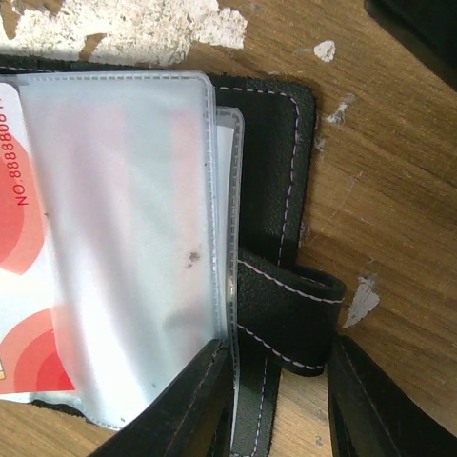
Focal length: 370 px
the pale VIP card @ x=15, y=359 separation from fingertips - 76 mm.
